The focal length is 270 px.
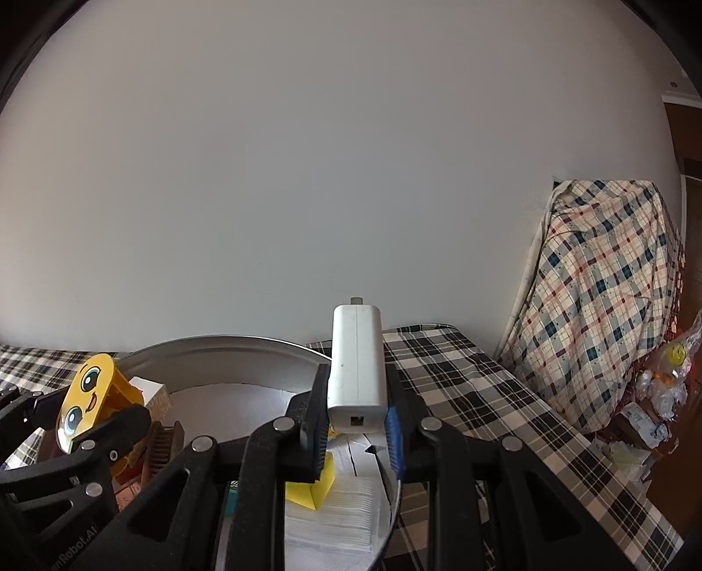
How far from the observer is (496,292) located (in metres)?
0.452

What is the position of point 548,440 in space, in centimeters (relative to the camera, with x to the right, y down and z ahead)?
(19.0, 13.5, 18.7)

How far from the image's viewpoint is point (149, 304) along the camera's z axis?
0.299 metres

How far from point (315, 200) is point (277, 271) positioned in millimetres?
103

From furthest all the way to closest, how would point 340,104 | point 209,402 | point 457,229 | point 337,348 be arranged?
point 457,229 > point 340,104 > point 209,402 > point 337,348

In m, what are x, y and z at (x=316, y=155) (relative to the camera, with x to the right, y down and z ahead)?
(-0.048, -0.184, 0.299)

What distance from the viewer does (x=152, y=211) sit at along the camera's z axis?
265mm

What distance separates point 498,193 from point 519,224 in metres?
0.081

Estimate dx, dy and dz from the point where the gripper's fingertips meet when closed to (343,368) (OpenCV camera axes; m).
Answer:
(-0.005, -0.012, -0.033)

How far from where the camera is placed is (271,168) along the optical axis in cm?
29.2

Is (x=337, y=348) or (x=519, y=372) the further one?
(x=519, y=372)

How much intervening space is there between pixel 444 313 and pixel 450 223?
147mm

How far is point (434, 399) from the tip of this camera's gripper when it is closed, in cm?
17.2

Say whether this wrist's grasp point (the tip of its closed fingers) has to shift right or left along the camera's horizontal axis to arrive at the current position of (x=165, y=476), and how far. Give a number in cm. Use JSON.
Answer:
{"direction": "left", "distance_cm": 5.2}

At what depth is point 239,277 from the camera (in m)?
0.326

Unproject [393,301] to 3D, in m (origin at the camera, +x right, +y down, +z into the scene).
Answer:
(0.059, -0.002, 0.399)

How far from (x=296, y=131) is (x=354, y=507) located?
37.5 centimetres

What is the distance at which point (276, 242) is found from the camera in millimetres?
325

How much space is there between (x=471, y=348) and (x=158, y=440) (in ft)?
1.289

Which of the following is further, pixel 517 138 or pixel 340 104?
pixel 517 138

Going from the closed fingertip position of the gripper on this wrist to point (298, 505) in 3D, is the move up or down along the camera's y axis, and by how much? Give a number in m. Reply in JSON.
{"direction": "down", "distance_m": 0.085}

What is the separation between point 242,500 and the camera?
0.046 m

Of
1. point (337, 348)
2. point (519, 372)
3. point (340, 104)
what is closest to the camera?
point (337, 348)

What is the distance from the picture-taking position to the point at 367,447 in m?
0.191

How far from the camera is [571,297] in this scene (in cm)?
37.4

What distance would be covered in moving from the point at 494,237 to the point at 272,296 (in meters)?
0.370

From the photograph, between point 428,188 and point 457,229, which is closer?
point 428,188
